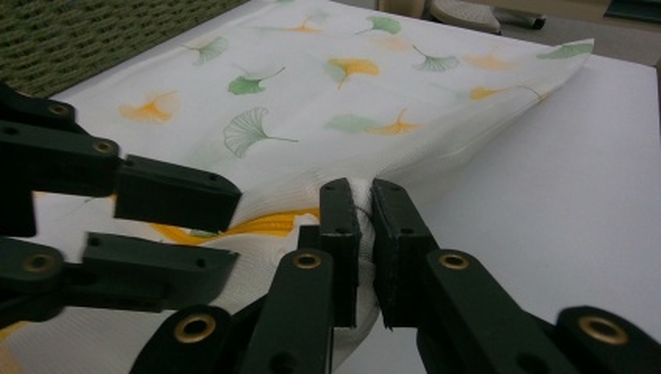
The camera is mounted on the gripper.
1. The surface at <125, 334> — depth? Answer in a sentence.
In this image, the depth of the surface at <125, 334> is roughly 0.171 meters.
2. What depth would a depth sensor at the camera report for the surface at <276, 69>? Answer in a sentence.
Along the camera's viewing axis, the surface at <276, 69> is 0.355 meters out.
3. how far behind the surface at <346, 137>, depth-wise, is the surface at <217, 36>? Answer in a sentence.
Relative to the surface at <346, 137>, the surface at <217, 36> is further back by 0.143 meters.
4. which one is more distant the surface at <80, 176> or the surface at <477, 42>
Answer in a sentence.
Between the surface at <477, 42> and the surface at <80, 176>, the one that lies farther from the camera is the surface at <477, 42>.
